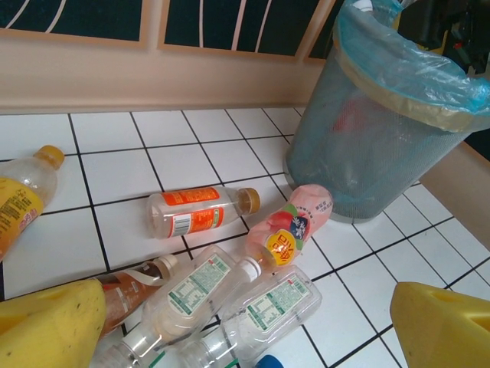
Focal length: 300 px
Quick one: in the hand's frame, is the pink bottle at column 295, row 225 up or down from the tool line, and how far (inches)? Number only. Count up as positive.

-6.2

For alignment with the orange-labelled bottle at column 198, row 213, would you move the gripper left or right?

left

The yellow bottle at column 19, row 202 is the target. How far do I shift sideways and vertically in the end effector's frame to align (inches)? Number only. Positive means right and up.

(-9.4, -3.3)

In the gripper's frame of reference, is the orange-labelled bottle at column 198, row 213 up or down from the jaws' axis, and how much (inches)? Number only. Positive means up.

-5.1

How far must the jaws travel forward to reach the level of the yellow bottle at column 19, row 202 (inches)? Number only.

8.1

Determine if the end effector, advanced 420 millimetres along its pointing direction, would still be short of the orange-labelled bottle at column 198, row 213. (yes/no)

No

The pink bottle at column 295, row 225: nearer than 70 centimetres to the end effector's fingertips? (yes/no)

Yes

